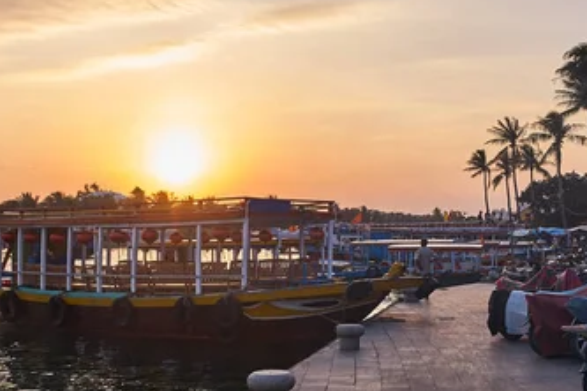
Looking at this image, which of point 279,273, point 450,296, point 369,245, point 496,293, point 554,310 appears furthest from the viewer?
point 369,245

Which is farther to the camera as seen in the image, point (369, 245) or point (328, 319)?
point (369, 245)

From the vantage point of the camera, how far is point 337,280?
21053mm

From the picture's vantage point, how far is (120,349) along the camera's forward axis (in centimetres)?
2026

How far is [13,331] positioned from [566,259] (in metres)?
20.8

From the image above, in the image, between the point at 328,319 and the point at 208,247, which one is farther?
the point at 208,247

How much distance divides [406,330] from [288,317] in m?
2.91

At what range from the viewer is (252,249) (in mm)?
24542

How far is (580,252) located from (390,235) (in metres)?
38.6

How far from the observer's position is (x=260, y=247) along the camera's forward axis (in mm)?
23362

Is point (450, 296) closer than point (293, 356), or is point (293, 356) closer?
point (293, 356)

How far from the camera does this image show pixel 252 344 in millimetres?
19199

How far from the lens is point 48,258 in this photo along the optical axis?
2780 centimetres

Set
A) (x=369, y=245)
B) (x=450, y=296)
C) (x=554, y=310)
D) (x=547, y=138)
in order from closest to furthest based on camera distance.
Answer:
(x=554, y=310) < (x=450, y=296) < (x=369, y=245) < (x=547, y=138)

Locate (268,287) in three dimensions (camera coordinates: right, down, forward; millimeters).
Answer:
(-551, 2102, 20285)

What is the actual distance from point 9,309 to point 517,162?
2260 inches

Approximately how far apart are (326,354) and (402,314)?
7985 millimetres

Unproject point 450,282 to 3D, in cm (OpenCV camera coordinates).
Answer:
(616, 343, 3457)

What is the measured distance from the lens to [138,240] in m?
22.4

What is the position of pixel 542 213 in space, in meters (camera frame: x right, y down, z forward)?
(19.54, 1.45, 68.76)

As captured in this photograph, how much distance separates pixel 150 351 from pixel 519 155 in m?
60.1

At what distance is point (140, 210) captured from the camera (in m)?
21.2

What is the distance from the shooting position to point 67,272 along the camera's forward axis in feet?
75.7
